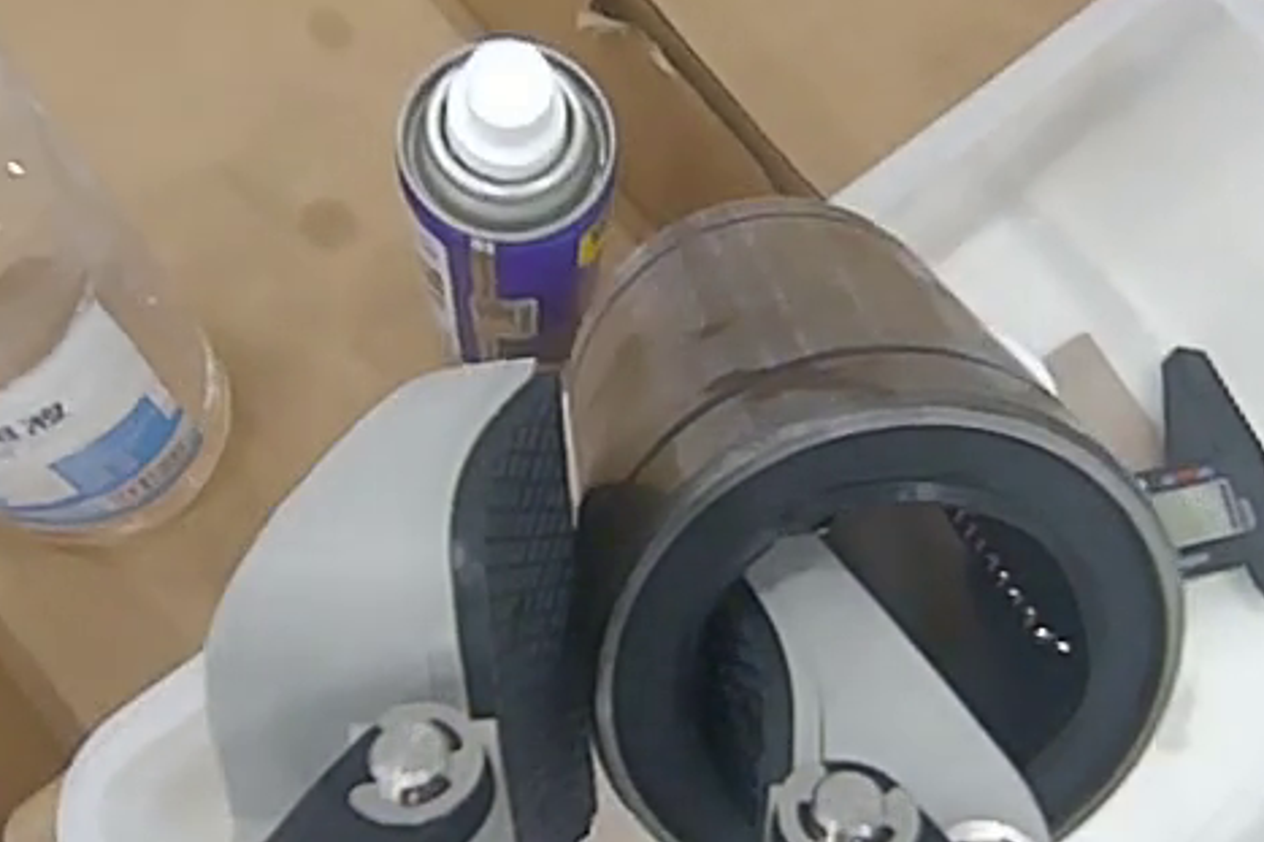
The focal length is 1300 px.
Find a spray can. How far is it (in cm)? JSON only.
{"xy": [507, 155], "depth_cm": 25.1}
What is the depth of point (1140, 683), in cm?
12.4
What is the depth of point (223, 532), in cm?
32.9
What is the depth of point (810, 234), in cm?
15.1
